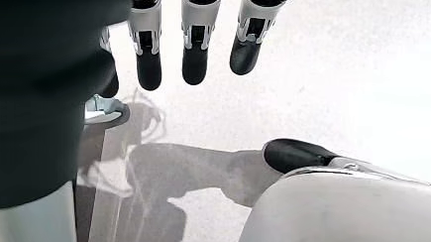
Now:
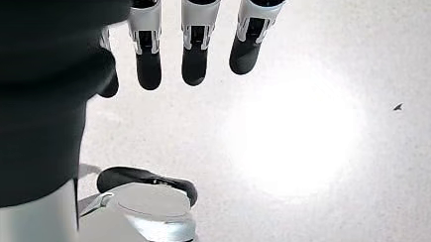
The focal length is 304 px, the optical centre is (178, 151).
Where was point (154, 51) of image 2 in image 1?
on the gripper
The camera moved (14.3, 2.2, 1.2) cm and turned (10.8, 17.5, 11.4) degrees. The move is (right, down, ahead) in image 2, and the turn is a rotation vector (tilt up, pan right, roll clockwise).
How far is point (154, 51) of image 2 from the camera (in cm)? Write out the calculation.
Match in image 1: it moves with the camera, so can't triangulate
Depth by eye ≈ 16.1 cm
